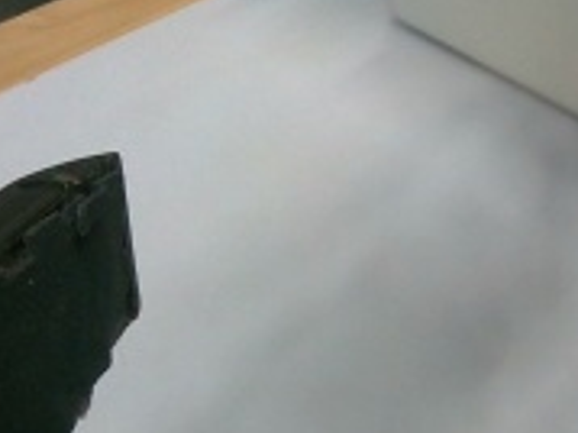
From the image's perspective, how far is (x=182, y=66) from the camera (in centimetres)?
37.7

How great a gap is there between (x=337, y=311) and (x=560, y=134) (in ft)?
0.459

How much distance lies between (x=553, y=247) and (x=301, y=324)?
10.5cm

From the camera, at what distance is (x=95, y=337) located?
0.087 m

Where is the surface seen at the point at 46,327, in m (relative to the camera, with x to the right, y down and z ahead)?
(-0.024, 0.011, 0.077)

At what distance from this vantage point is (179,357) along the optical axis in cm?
26.3

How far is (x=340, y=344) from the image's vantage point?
257 mm

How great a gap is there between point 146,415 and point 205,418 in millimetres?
19

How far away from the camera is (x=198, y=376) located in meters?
0.256

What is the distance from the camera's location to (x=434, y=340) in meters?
0.253

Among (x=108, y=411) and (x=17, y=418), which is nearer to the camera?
(x=17, y=418)

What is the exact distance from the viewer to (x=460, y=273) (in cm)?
27.0

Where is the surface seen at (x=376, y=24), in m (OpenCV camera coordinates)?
(0.050, -0.109, 0.387)

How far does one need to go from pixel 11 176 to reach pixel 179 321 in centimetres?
11.7

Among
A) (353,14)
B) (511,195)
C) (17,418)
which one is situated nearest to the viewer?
(17,418)

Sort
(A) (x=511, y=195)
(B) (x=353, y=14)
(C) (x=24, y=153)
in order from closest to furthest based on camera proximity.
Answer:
(A) (x=511, y=195) → (C) (x=24, y=153) → (B) (x=353, y=14)

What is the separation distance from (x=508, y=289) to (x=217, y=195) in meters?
0.130

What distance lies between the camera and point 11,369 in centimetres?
7.2

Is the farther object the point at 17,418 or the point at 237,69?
the point at 237,69

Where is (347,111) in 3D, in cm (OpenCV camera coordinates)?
(2.9, -5.1, 34.0)

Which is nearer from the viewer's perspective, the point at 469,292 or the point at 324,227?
the point at 469,292

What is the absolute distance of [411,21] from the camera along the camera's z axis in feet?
1.206

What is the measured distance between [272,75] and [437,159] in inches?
4.06
